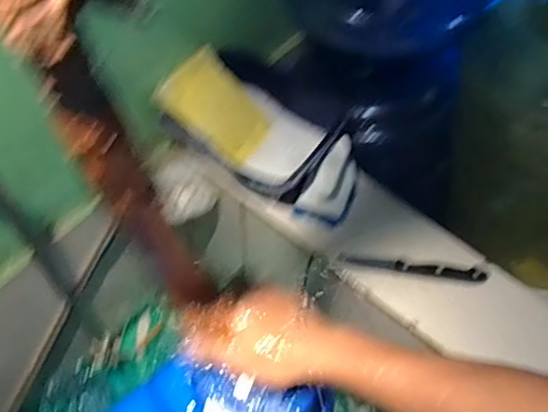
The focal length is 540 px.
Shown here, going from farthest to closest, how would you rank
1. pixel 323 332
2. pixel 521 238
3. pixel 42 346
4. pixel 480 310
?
1. pixel 521 238
2. pixel 42 346
3. pixel 480 310
4. pixel 323 332

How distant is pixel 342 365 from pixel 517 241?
1.759ft

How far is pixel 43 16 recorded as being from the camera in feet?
0.627

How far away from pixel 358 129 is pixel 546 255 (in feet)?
1.230

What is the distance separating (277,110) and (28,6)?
567 mm

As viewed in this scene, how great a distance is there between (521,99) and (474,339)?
0.958 ft

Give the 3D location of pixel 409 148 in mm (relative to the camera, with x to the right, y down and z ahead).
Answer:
(223, -95, 892)

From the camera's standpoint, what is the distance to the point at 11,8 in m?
0.186

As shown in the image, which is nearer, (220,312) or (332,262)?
(220,312)

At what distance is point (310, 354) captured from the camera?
457mm

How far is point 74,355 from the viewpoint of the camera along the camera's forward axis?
895 millimetres

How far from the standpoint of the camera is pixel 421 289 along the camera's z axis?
64.8cm

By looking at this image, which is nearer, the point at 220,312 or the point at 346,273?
the point at 220,312

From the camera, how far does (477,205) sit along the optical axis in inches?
34.64

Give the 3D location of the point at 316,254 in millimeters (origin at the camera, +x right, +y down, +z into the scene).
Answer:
(53, 60, 677)

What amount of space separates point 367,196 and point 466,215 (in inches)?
10.69

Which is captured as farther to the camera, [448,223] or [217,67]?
[448,223]

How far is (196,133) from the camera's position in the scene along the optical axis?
67.5 centimetres

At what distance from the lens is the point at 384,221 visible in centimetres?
69.6

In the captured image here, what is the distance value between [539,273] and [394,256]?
0.334 metres

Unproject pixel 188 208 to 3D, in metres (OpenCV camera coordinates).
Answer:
(-0.115, 0.004, 0.733)

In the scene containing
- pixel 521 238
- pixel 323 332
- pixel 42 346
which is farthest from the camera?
pixel 521 238

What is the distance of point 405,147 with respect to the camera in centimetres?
89.5
